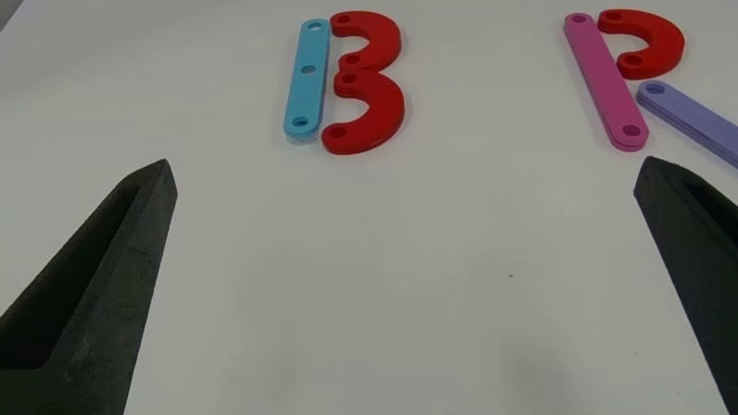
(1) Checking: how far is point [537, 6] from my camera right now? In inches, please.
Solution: 15.8 inches.
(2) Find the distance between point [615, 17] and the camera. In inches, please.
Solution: 15.0 inches.
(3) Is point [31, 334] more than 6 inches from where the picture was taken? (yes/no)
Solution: No.
